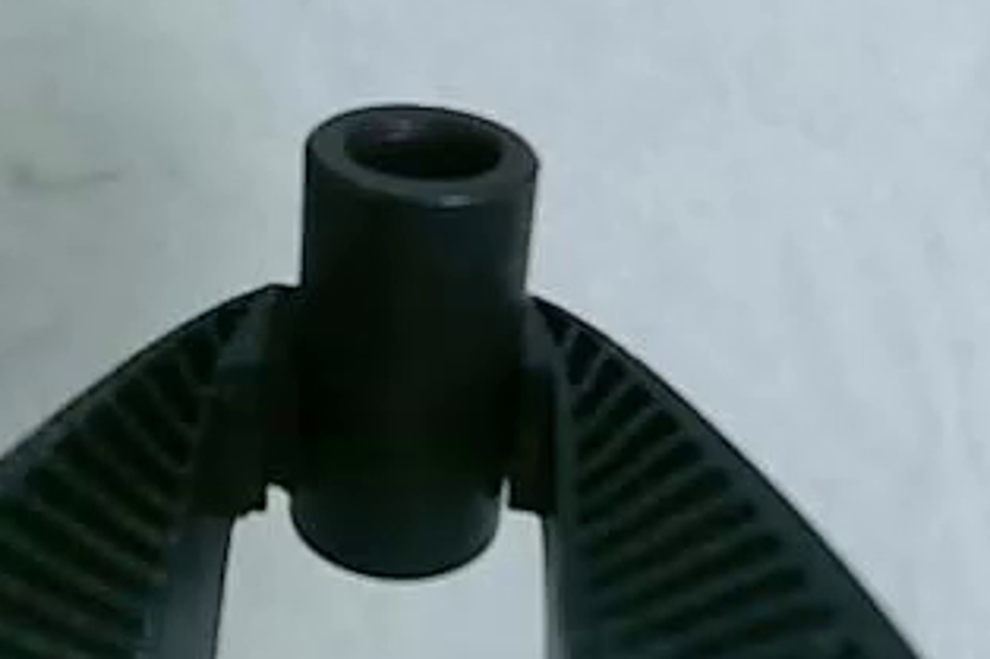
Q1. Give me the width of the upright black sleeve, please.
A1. 2.0 centimeters.

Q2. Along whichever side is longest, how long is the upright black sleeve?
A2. 4.3 centimeters.

